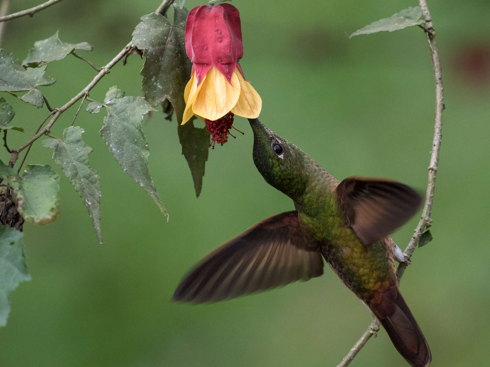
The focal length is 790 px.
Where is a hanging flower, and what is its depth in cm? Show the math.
Location: (217, 70)
Opposite edges: (210, 5), (223, 142)
Span in pixels = √((223 − 210)² + (142 − 5)²) = 138 px
Physical span ≈ 5.5 cm
Distance from the camera = focal length × physical span / span in pixels = 790 × 5.5 / 138 = 31.5 cm
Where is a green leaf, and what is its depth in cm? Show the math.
Location: (171, 81)
Opposite edges: (152, 14), (198, 194)
Span in pixels = √((198 − 152)² + (194 − 14)²) = 186 px
Physical span ≈ 7.6 cm
Distance from the camera = focal length × physical span / span in pixels = 790 × 7.6 / 186 = 32.3 cm
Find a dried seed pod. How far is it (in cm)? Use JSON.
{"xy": [4, 208], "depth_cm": 29.0}
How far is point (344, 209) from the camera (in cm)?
37.3
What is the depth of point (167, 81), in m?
0.32
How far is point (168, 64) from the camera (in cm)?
32.4
